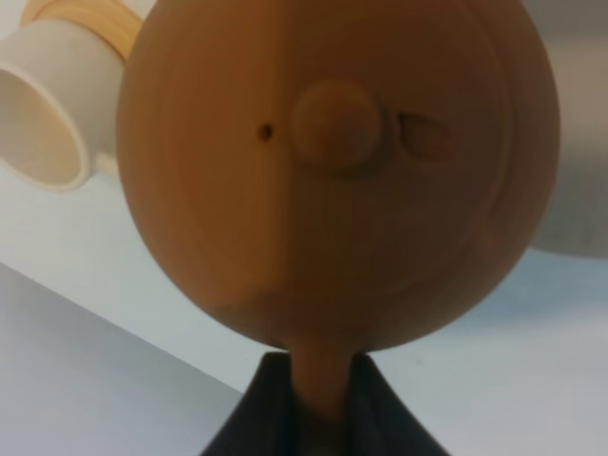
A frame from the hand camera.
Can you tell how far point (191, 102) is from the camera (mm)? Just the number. 92
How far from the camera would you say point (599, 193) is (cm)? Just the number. 18.9
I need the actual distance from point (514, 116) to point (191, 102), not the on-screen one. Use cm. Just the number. 5.3
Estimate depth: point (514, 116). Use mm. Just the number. 96
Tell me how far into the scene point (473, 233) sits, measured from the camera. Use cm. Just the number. 9.6
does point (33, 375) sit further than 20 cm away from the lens yes
